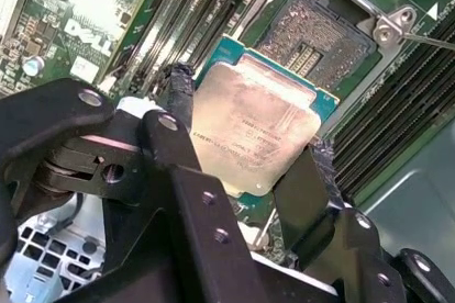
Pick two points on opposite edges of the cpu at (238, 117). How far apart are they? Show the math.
True size ~ 4.2 cm
Endpoints: (194, 90), (298, 154)
Size in the image = sqrt((298 - 194)**2 + (154 - 90)**2) = 122 px
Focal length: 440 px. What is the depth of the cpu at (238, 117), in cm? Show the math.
Distance from the camera = focal length * true size / size in the image = 440 * 4.2 / 122 = 15.1 cm
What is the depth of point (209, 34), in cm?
22.0
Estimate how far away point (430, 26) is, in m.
0.214
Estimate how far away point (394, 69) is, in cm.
22.7
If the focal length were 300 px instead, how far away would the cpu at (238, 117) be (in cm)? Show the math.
Distance from the camera = focal length * true size / size in the image = 300 * 4.2 / 122 = 10.3 cm
